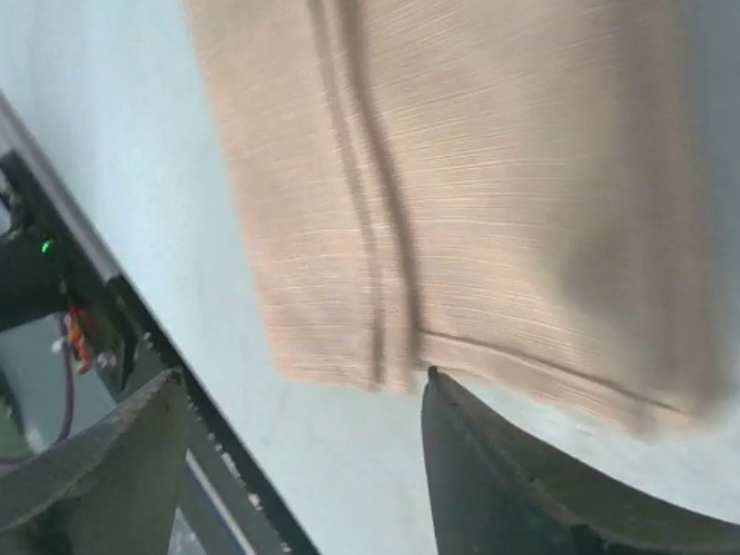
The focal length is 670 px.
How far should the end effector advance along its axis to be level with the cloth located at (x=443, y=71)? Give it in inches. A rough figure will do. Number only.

3

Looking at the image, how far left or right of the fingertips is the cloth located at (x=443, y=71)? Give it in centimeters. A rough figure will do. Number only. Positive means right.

4

